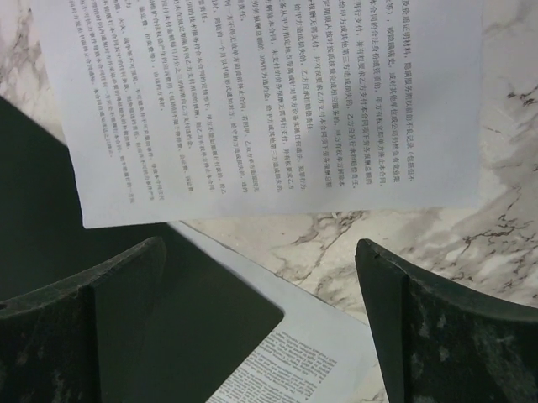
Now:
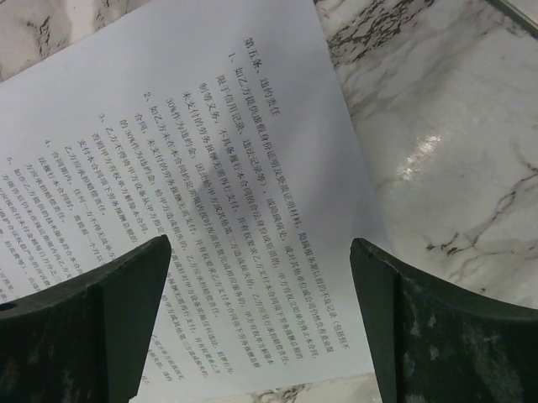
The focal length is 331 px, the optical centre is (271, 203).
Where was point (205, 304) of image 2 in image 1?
[302, 118]
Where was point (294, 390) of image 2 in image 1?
[352, 218]
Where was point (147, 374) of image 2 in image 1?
[228, 180]
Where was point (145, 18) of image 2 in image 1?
out of view
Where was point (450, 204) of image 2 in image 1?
out of view
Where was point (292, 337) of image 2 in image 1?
[368, 162]
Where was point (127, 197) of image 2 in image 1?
[269, 4]
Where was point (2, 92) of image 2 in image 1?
out of view
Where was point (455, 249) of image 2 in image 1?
[533, 99]
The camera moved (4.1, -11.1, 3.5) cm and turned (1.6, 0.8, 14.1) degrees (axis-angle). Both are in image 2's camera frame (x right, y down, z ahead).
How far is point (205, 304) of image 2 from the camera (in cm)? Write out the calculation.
In image 1: (302, 118)
Lens distortion: small
Without the rotation = (302, 118) rotated by (-1.6, -0.8, -14.1) degrees = (277, 123)
Disparity in y = 123 - 304 = -181 px
Pixels from centre = 123 - 203 = -80 px
Depth = (focal length * move down - pixels from centre * move ahead) / disparity = (331 * (-11.1) - (-80) * 3.5) / (-181) = (-3674.1 - (-280)) / (-181) = -3394.1 / (-181) = 18.8 cm
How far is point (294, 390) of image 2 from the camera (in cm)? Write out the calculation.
In image 1: (352, 218)
Lens distortion: small
Without the rotation = (352, 218) rotated by (-1.6, -0.8, -14.1) degrees = (350, 208)
Disparity in y = 208 - 390 = -182 px
Pixels from centre = 208 - 203 = 5 px
Depth = (focal length * move down - pixels from centre * move ahead) / disparity = (331 * (-11.1) - 5 * 3.5) / (-182) = (-3674.1 - 17.5) / (-182) = -3691.6 / (-182) = 20.3 cm
